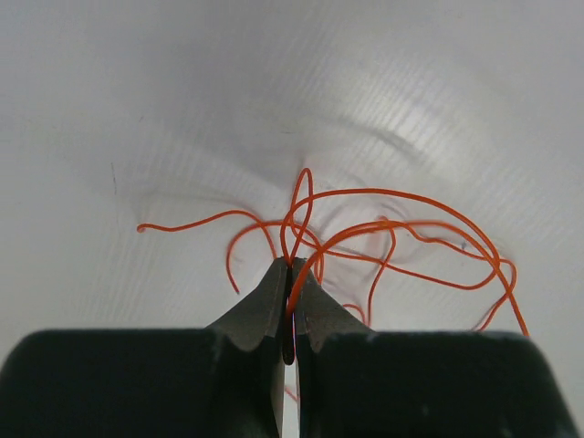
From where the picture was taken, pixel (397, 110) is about 6.1 in away.
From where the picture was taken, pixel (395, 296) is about 8.3 in away.
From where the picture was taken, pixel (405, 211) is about 7.1 in away.
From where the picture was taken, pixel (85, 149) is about 6.4 in away.
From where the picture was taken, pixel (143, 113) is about 6.1 in away.
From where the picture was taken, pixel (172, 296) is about 8.3 in away.
